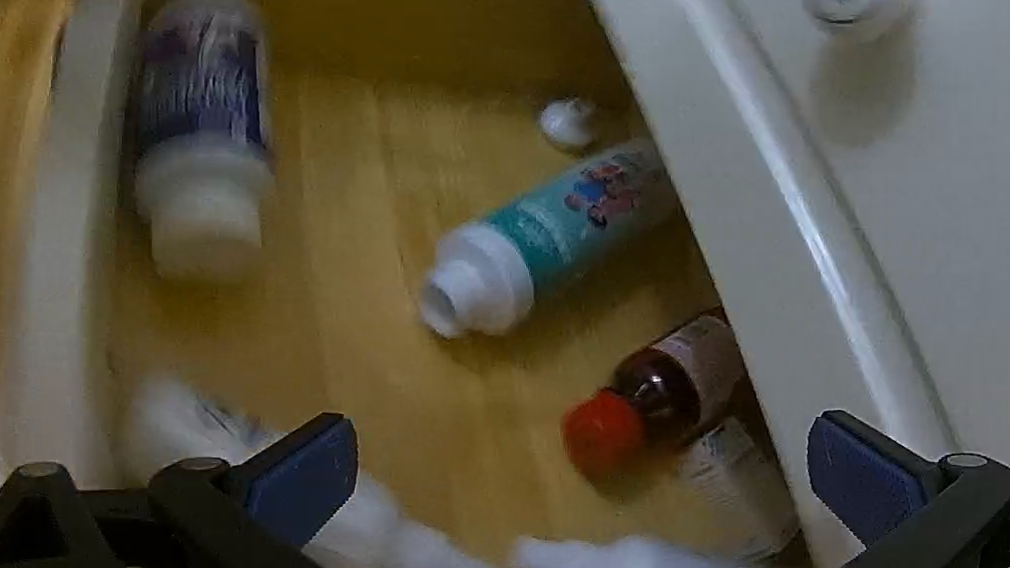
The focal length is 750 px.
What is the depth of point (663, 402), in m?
0.304
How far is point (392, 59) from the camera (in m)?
0.353
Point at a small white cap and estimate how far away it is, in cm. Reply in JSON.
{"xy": [204, 223], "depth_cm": 23.7}
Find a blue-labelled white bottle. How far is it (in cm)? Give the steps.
Position in the image: (538, 241)
Edges: (520, 197), (565, 282)
Apparent span = sqrt((565 - 520)^2 + (282 - 197)^2) = 96 px
True span ≈ 4.2 cm
Distance = focal length * true span / apparent span = 750 * 4.2 / 96 = 32.8 cm
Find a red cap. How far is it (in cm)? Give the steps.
Position in the image: (605, 432)
Edges: (569, 456), (636, 412)
Apparent span = sqrt((636 - 569)^2 + (456 - 412)^2) = 80 px
True span ≈ 3.4 cm
Distance = focal length * true span / apparent span = 750 * 3.4 / 80 = 31.9 cm
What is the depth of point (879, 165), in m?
0.158
